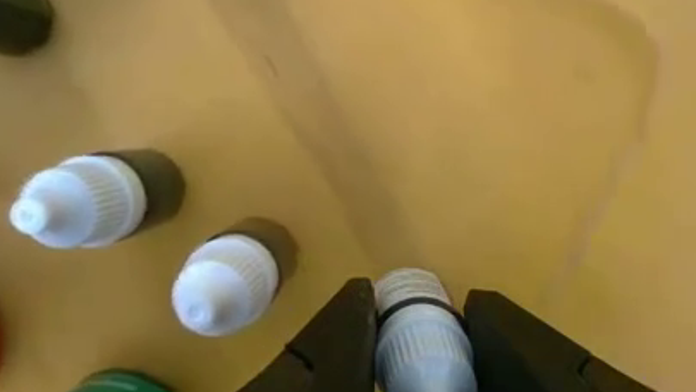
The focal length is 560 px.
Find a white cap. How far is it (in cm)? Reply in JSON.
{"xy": [93, 202], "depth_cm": 9.7}
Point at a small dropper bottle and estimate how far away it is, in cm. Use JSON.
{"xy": [418, 365], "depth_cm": 8.7}
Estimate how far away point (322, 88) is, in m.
0.135
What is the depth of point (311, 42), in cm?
13.4
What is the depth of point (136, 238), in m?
0.139
